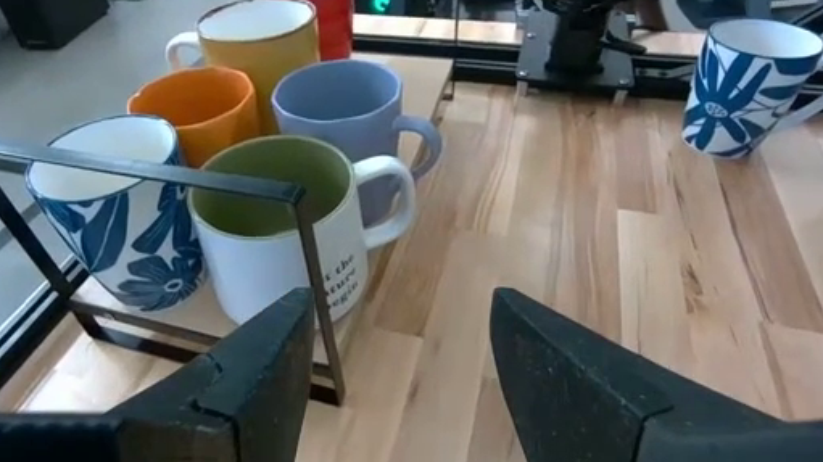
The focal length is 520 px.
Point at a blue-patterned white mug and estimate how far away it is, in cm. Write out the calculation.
Location: (762, 57)
Edges: (752, 149), (786, 25)
Size in the image = sqrt((786 - 752)**2 + (149 - 25)**2) = 129 px
True size ~ 10.9 cm
Depth = focal length * true size / size in the image = 520 * 10.9 / 129 = 43.9 cm
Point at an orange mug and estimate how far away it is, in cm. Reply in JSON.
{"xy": [200, 97], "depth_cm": 39.1}
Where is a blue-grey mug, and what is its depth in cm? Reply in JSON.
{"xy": [339, 95], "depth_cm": 38.6}
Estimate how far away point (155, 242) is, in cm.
30.0
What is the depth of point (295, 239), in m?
0.259
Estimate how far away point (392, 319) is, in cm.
38.3
